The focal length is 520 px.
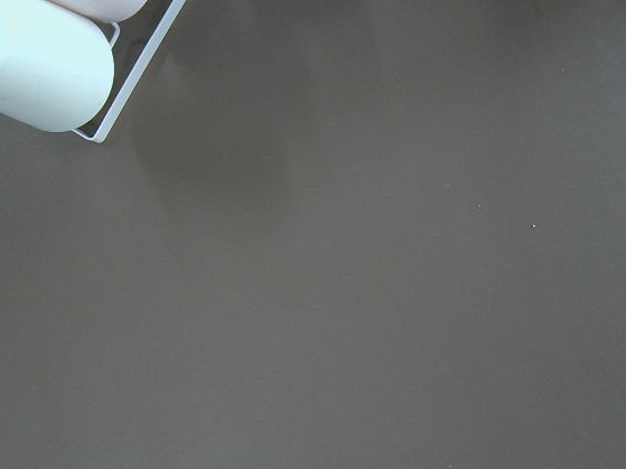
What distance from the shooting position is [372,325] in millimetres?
392

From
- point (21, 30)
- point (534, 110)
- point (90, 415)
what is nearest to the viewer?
point (21, 30)

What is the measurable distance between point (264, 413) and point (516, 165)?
0.266 meters

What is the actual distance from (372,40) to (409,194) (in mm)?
118

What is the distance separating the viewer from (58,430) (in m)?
0.416

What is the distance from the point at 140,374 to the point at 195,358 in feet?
0.150

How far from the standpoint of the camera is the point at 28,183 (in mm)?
415

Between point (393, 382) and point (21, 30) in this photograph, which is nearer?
point (21, 30)

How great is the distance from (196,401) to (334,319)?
12.5cm

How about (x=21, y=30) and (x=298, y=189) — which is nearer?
(x=21, y=30)

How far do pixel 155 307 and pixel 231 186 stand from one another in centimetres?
11.1

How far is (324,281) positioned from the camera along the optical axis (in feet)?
1.296

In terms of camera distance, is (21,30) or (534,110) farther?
(534,110)

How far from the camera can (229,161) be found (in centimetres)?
40.0

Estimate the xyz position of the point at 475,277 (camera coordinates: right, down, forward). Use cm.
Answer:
(12.0, 3.2, 38.4)

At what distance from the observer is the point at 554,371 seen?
380 mm

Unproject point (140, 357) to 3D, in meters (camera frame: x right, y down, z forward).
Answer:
(-0.135, 0.096, 0.409)

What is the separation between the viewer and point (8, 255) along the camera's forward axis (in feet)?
1.370

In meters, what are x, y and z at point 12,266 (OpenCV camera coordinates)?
(-0.239, 0.026, 0.417)

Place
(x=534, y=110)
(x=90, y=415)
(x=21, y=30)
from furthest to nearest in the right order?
(x=90, y=415)
(x=534, y=110)
(x=21, y=30)

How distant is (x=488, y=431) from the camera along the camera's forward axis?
0.385m

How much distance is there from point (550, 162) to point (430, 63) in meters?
0.114

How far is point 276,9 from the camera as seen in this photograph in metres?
0.395
